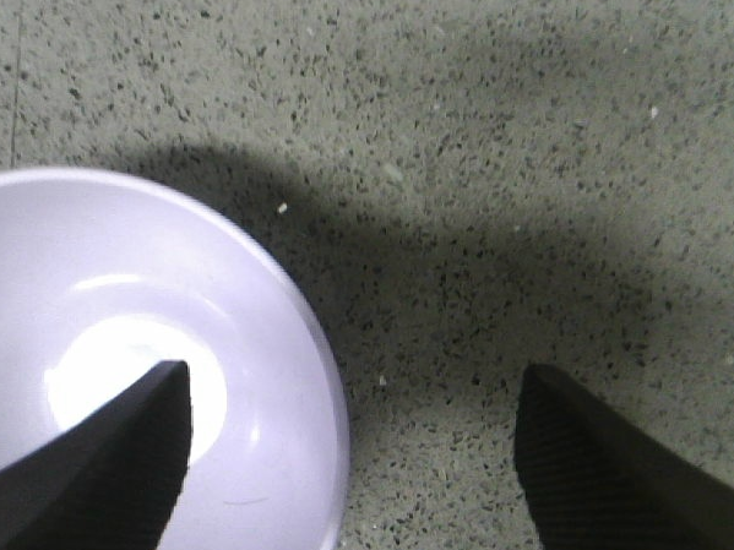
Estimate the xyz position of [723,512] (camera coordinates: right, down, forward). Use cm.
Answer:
(4.1, 2.7, 7.2)

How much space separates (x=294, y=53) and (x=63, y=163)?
3.23 inches

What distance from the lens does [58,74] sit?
7.54 inches

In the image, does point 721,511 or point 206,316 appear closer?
point 721,511

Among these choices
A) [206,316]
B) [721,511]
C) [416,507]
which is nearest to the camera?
[721,511]

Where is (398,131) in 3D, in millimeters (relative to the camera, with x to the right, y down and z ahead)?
(11, -47, 199)

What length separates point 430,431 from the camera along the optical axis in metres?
0.203

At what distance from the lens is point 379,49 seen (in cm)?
19.8

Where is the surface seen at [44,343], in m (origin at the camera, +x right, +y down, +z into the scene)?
(-0.097, 0.021, 0.184)

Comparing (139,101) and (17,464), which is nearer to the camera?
(17,464)

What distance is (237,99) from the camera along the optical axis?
0.195m

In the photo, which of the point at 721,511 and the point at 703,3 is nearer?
the point at 721,511

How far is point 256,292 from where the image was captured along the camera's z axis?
0.160 meters

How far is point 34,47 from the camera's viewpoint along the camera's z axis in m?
0.191

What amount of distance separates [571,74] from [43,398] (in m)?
0.196

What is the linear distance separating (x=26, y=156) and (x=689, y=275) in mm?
218

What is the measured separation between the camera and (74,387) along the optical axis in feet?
0.615

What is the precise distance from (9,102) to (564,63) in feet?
0.589

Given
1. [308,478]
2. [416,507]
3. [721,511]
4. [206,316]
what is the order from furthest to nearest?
[416,507] → [206,316] → [308,478] → [721,511]

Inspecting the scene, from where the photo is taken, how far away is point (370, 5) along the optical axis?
0.649ft

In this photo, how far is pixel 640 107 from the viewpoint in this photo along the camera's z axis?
0.201m

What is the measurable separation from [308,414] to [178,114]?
4.13 inches

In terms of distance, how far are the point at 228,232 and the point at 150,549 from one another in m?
0.069
